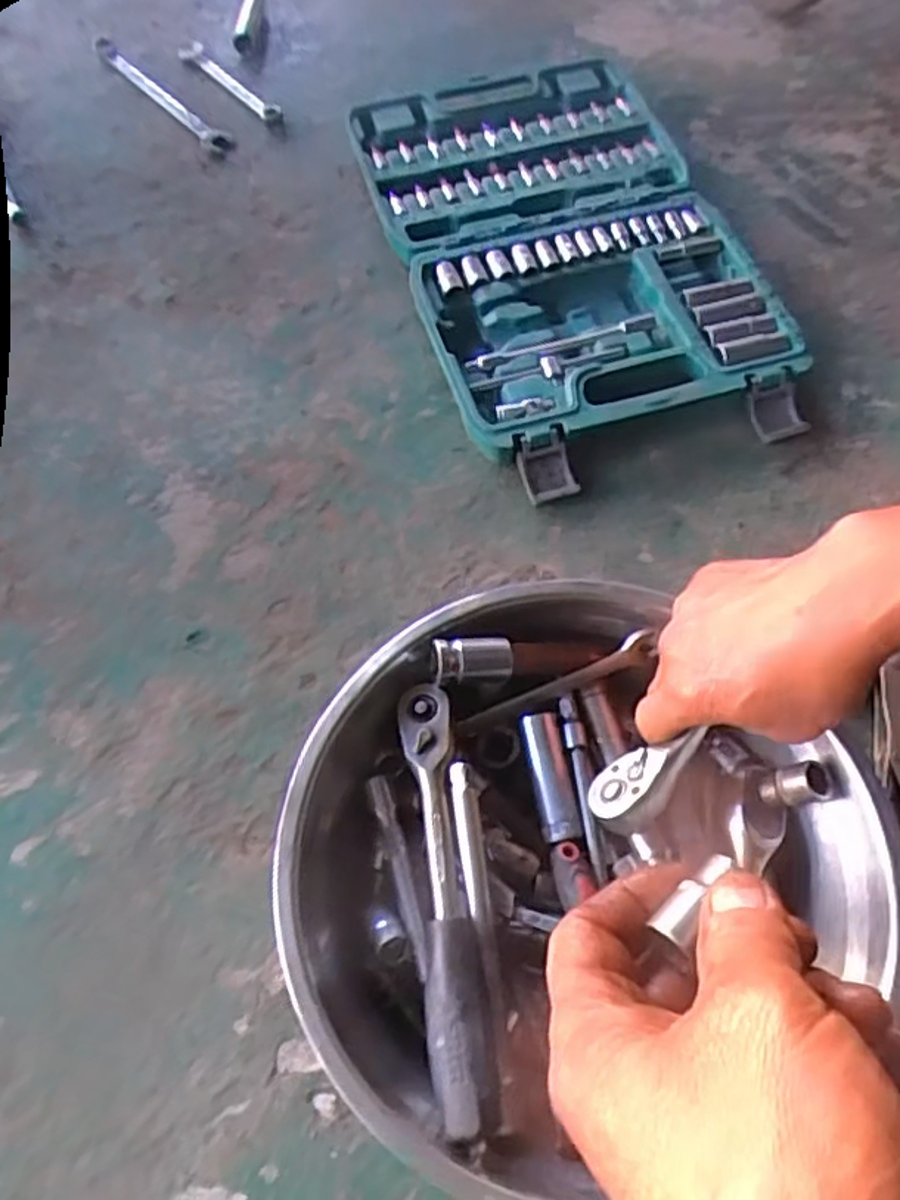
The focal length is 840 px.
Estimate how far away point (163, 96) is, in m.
0.721
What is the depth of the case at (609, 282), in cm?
63.5
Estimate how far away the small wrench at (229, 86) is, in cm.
73.4
